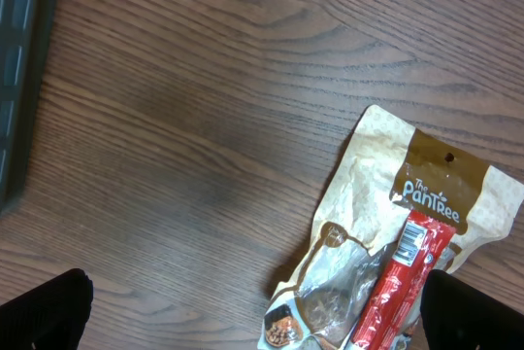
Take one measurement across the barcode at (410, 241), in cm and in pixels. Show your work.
Physical size ≈ 3.3 cm
Endpoints: (402, 262), (417, 225)
Apparent size = √((417 − 402)² + (262 − 225)²) = 40 px
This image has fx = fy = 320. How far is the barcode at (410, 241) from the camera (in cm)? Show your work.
Depth = focal length × physical size ÷ apparent size = 320 × 3.3 ÷ 40 = 26.4 cm
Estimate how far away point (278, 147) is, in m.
0.262
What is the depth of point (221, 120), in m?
0.257
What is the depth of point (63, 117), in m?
0.259
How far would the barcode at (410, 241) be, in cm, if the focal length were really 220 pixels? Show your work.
Depth = focal length × physical size ÷ apparent size = 220 × 3.3 ÷ 40 = 18.1 cm
